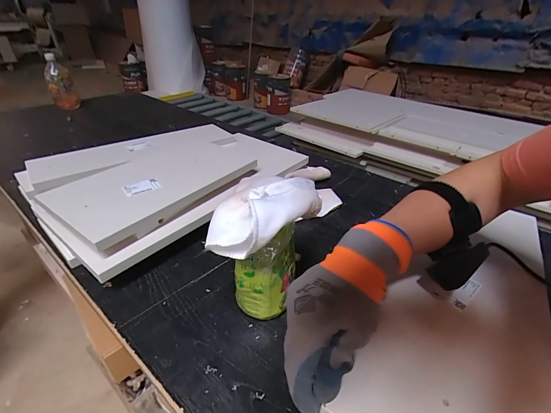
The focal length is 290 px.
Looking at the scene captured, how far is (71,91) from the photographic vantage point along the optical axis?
1.123 meters

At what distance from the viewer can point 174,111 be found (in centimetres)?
123.1

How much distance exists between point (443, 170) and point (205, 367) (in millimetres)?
1590

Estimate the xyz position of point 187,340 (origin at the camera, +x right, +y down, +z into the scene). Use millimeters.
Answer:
(-113, 172, 374)

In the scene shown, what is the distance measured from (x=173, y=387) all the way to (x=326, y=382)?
194 mm

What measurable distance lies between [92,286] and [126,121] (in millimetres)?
880

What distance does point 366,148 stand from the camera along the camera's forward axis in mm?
1678

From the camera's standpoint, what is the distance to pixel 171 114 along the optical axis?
120.8 cm

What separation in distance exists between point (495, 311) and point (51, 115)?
129.4 cm

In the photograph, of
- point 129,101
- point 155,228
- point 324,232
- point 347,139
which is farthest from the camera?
point 347,139

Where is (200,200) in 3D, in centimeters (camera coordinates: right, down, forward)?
(-13.9, -1.1, 53.6)

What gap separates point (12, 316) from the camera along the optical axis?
4.159 feet

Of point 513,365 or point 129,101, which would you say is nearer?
point 513,365

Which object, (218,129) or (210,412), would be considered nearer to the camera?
(210,412)

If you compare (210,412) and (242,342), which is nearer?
(210,412)

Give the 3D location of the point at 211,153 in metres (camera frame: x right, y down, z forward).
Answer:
(-0.169, -0.140, 0.769)

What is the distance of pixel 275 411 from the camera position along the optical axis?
0.312 meters

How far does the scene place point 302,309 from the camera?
0.240m

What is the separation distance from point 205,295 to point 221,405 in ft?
0.505

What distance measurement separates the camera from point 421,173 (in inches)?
63.77

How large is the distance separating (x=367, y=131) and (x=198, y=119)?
92.8 cm

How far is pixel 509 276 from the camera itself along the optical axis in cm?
35.6

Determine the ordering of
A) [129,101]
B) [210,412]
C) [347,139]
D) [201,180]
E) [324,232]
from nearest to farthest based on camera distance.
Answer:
[210,412]
[324,232]
[201,180]
[129,101]
[347,139]
